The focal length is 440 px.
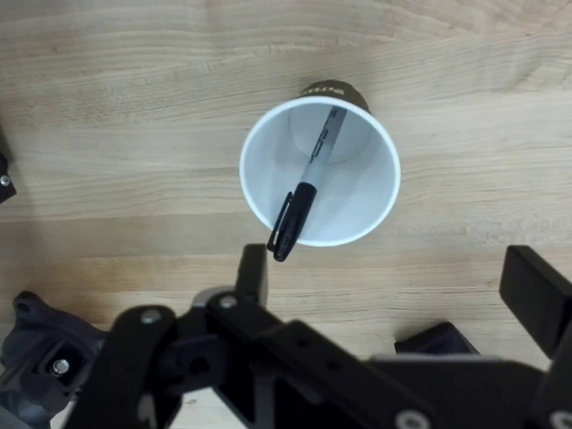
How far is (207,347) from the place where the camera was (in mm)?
113

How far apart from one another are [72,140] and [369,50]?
257 millimetres

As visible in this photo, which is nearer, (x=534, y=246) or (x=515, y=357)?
(x=534, y=246)

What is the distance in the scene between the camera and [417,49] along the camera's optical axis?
301 millimetres

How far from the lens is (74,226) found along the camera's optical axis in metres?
0.42

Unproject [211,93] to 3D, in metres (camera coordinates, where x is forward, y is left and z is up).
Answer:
(0.341, 0.057, 0.094)

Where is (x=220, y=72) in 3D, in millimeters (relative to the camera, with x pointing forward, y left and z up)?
(332, 49, 107)

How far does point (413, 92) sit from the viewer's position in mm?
315

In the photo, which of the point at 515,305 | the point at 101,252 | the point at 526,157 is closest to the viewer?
the point at 515,305

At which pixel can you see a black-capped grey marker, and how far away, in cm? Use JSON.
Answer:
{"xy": [297, 217], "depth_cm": 25.3}

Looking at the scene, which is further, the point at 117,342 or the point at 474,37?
the point at 474,37

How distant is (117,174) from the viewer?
389 millimetres

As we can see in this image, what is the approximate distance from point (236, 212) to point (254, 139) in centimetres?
16.1

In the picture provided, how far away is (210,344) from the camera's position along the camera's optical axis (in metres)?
0.11

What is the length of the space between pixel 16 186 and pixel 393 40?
35.4 cm

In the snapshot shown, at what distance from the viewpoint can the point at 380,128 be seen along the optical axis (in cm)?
22.6

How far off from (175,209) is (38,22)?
0.574ft

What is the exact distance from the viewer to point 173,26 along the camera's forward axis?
32.1cm
